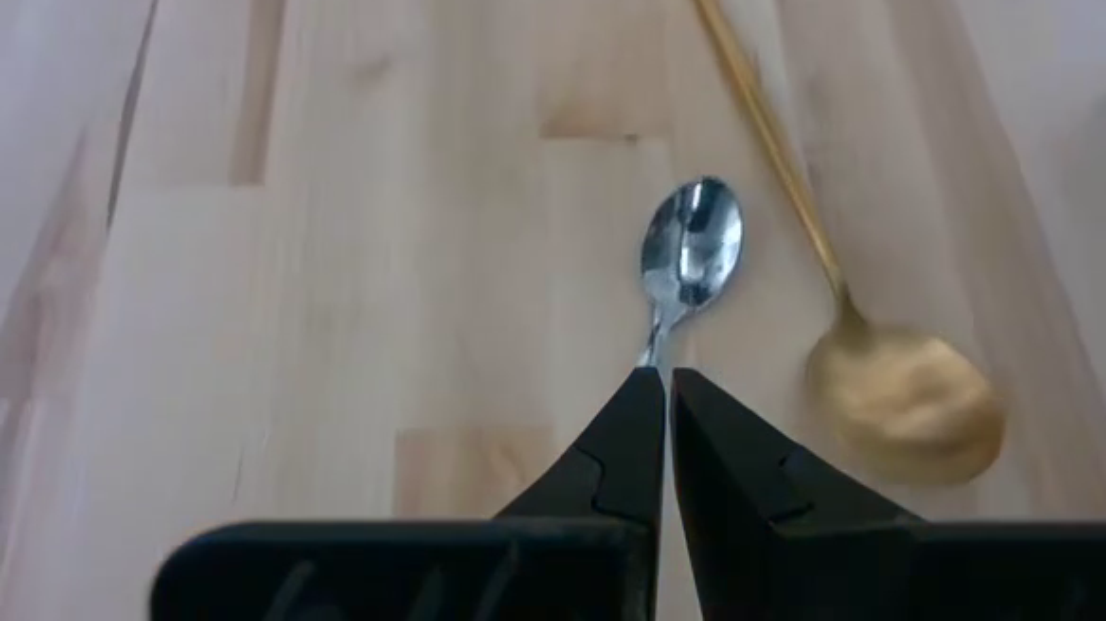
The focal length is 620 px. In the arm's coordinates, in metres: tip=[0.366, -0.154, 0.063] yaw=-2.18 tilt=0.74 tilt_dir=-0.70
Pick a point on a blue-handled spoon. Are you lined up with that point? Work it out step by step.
Blue-handled spoon: at (686, 264)
Where the gripper would land if lowered straight down: (628, 444)
Gap right in the image ≈ 0.017 m
Gap up in the image ≈ 0.051 m
Image right, in the arm's axes = (cos(yaw), sin(yaw)) = (cos(-2.18), sin(-2.18)) = (-0.572, -0.820)
Image up, in the arm's axes = (-sin(yaw), cos(yaw)) = (0.820, -0.572)
Move = gap right × image right + gap up × image up = 0.017 × (-0.572, -0.820) + 0.051 × (0.820, -0.572) = (0.032, -0.043) m
Target = tip + move = (0.366, -0.154) + (0.032, -0.043) = (0.398, -0.197) m
Distance to move = √(0.032² + (-0.043)²) = 0.054 m
Lined up (within 0.02 m)? 0.054 ≥ 0.02, so no
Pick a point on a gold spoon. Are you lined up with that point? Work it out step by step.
Gold spoon: at (906, 394)
Where the gripper would land if lowered straight down: (628, 444)
Gap right in the image ≈ 0.074 m
Gap up in the image ≈ 0.011 m
Image right, in the arm's axes = (cos(yaw), sin(yaw)) = (cos(-2.18), sin(-2.18)) = (-0.572, -0.820)
Image up, in the arm's axes = (-sin(yaw), cos(yaw)) = (0.820, -0.572)
Move = gap right × image right + gap up × image up = 0.074 × (-0.572, -0.820) + 0.011 × (0.820, -0.572) = (-0.033, -0.067) m
Target = tip + move = (0.366, -0.154) + (-0.033, -0.067) = (0.333, -0.221) m
Distance to move = √((-0.033)² + (-0.067)²) = 0.075 m
Lined up (within 0.02 m)? 0.075 ≥ 0.02, so no
